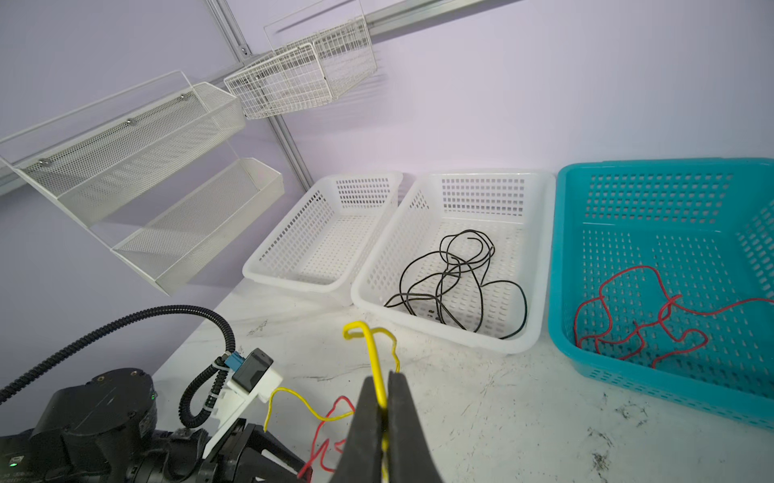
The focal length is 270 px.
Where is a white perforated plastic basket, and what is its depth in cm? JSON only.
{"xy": [501, 203], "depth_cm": 56.1}
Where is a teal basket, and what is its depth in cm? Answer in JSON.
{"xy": [681, 217], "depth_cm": 43.9}
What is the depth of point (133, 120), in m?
0.526
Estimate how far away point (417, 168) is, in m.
0.670
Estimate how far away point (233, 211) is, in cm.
69.8
